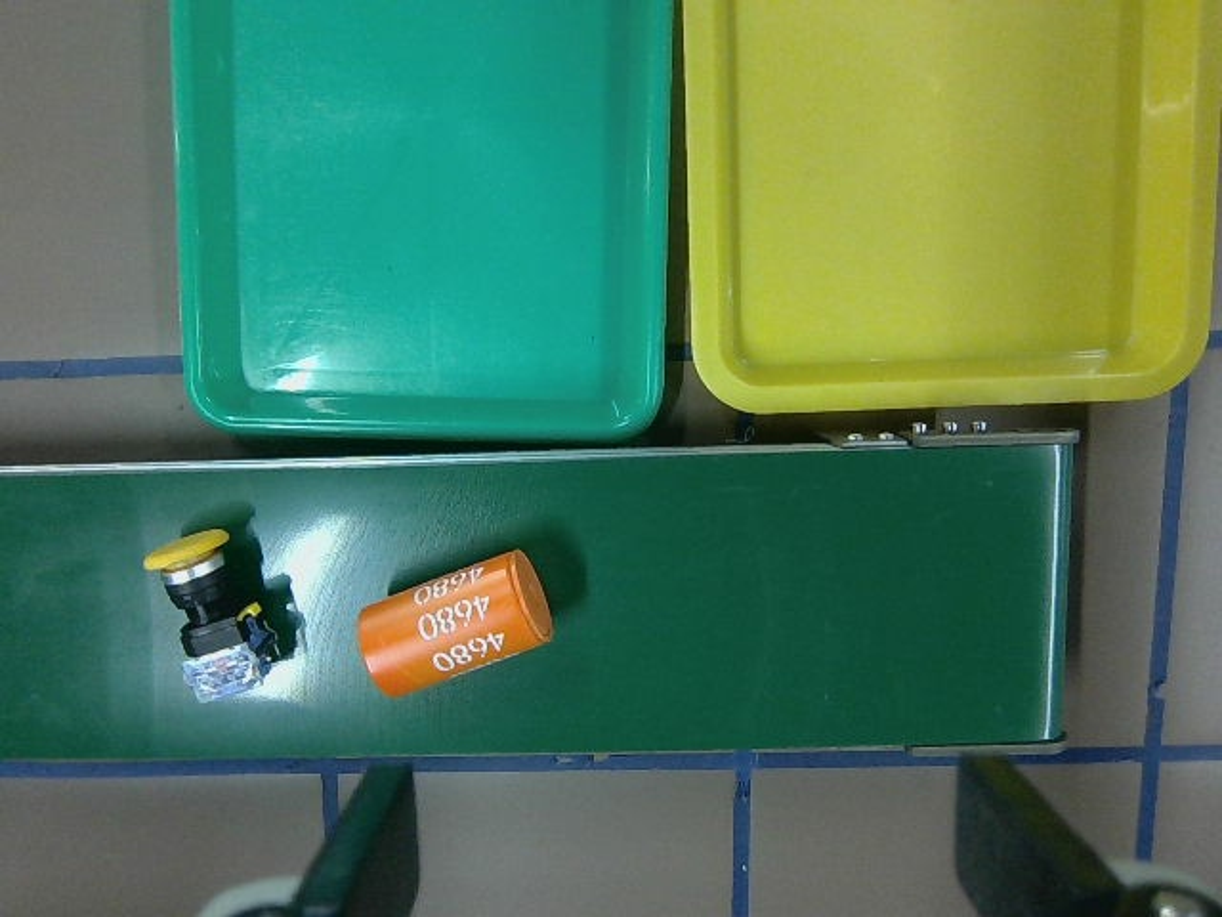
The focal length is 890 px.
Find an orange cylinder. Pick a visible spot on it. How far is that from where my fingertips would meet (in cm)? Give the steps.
Where the fingertips would meet: pixel (680, 778), depth ≈ 16.0 cm
Orange cylinder: pixel (468, 619), depth ≈ 40.7 cm
Ahead = object depth - fingertip depth = 40.7 - 16.0 = 24.7 cm
Right of the fingertips ≈ -7.9 cm
Down from the fingertips ≈ 1.6 cm
Distance = √(ahead² + right² + down²) = √(24.7² + (-7.9)² + 1.6²) = 26.0 cm
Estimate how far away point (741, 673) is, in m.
0.438
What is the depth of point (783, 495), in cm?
42.5
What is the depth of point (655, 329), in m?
0.461
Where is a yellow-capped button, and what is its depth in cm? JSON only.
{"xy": [184, 553], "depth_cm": 41.6}
